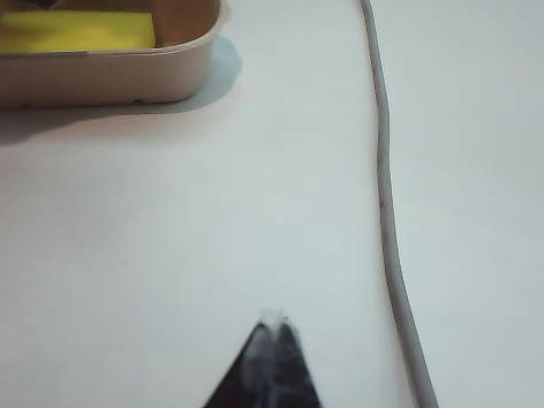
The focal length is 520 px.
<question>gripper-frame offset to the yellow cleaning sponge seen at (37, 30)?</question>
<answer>left 193 mm, down 51 mm and forward 282 mm</answer>
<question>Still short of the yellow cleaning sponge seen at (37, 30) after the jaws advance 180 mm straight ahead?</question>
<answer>yep</answer>
